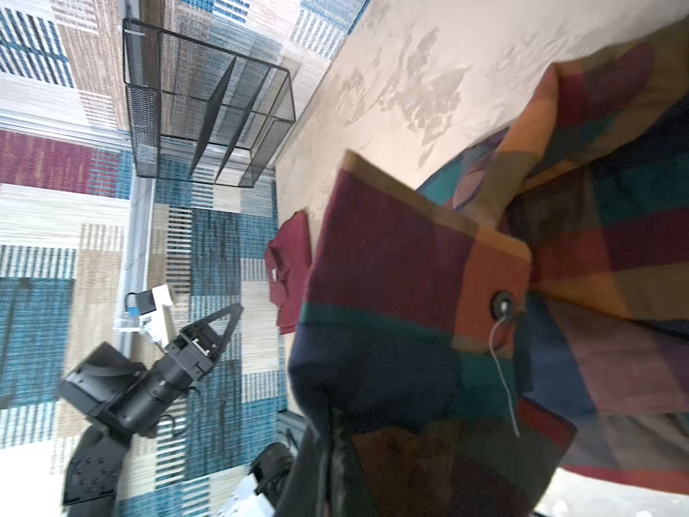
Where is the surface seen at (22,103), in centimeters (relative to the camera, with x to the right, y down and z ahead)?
(-75.5, -34.0, 62.9)

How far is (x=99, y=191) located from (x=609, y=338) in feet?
3.330

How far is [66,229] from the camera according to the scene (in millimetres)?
677

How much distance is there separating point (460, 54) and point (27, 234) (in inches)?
37.19

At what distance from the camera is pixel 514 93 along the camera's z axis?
1.004 ft

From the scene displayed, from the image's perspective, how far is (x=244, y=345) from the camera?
839 millimetres

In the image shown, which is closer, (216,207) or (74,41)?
(74,41)

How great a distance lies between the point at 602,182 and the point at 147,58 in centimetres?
70.5

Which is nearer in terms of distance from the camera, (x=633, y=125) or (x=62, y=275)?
(x=633, y=125)

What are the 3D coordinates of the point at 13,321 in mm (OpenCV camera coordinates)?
(-723, 128, 589)

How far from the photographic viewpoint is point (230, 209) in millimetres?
916

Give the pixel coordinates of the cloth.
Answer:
(410,277)

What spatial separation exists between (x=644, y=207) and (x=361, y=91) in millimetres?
449

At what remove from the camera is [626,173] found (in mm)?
223

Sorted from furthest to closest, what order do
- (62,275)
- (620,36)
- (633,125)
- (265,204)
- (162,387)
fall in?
1. (265,204)
2. (62,275)
3. (162,387)
4. (620,36)
5. (633,125)

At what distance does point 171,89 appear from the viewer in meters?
0.670

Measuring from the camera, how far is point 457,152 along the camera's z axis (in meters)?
0.360

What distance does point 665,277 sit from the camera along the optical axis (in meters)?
0.203
